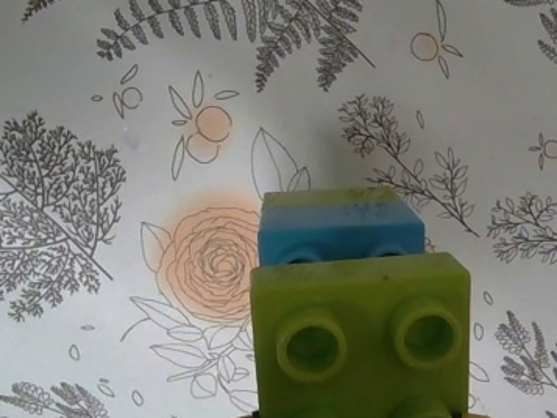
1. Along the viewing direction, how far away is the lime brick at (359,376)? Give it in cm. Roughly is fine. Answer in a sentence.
The range from the camera to the lime brick at (359,376) is 9 centimetres.
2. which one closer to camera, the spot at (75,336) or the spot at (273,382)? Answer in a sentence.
Of the spot at (75,336) and the spot at (273,382), the camera is closer to the spot at (273,382).
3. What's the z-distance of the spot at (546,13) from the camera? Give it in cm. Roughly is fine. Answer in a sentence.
From the lens, the spot at (546,13) is about 18 centimetres away.
